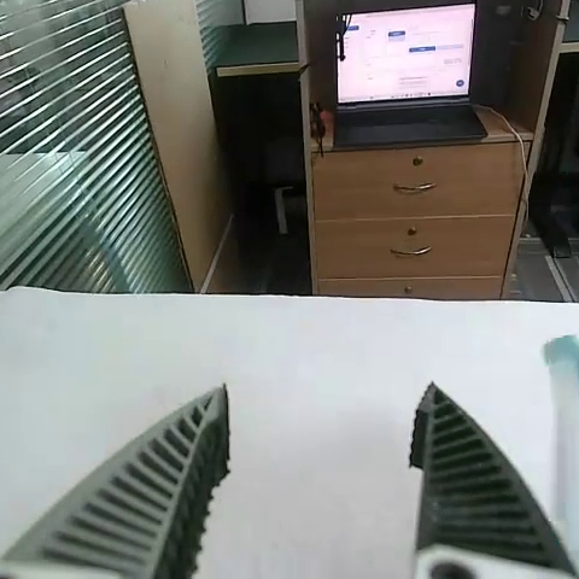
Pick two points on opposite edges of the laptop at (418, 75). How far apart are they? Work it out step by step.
Real span: about 31.7 cm
Edge pixels: (338, 82), (469, 71)
Span in pixels = sqrt((469 - 338)^2 + (82 - 71)^2) = 131 px
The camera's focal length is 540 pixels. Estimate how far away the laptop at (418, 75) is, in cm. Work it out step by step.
Depth = focal length * real span / span in pixels = 540 * 31.7 / 131 = 130.7 cm
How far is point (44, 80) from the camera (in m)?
0.862
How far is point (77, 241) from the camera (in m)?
0.938
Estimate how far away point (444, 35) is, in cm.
129.6
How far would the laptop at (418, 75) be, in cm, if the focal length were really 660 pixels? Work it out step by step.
Depth = focal length * real span / span in pixels = 660 * 31.7 / 131 = 159.7 cm
